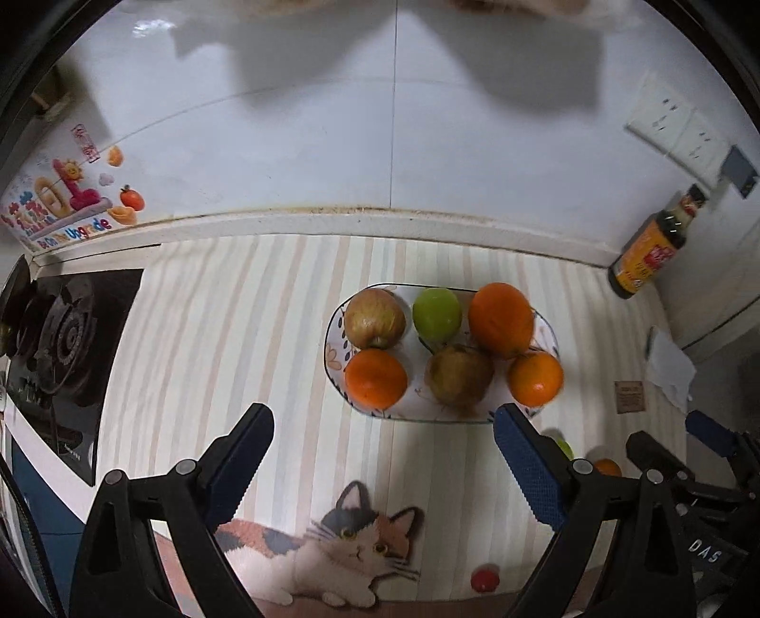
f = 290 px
**Question:** how wide the green apple @ column 436, row 312 is? Give it in mm. Reply in plain English.
**Answer:** The width of the green apple @ column 436, row 312 is 52 millimetres.

**Question:** Using depth, how far is the orange @ column 375, row 378 from the green apple @ column 436, row 312? Give it in mm. Reply in plain English.
**Answer:** The green apple @ column 436, row 312 lies at a distance from the orange @ column 375, row 378 of about 94 millimetres.

**Question:** Determine whether the orange @ column 375, row 378 is wider than 100 millimetres.
**Answer:** No

